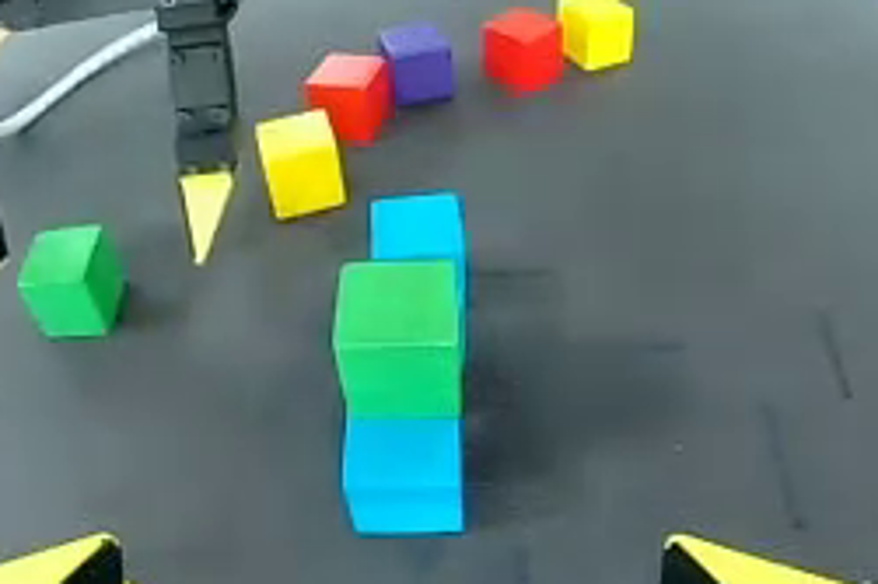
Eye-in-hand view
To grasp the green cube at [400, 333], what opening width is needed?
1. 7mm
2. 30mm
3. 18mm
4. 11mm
2

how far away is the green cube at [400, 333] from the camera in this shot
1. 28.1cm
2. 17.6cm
2

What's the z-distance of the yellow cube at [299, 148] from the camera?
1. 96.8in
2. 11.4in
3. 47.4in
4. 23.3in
2

